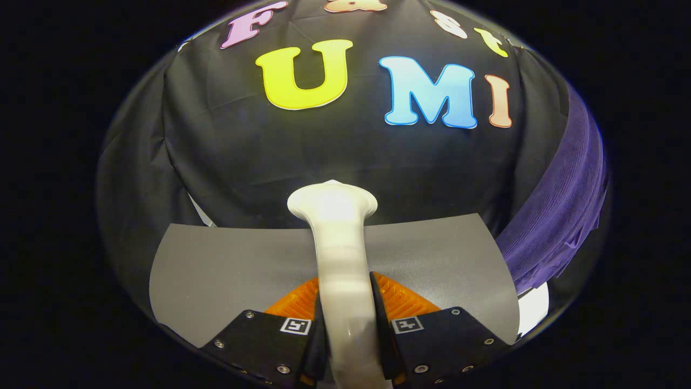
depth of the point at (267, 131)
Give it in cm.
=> Looks like 50.0 cm.
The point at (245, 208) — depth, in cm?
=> Its depth is about 66.5 cm.
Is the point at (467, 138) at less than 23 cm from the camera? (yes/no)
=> no
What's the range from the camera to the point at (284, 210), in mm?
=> Close to 721 mm.
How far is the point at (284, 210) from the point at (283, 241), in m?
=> About 0.567 m, straight-line.
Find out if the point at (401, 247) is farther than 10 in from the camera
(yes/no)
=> no
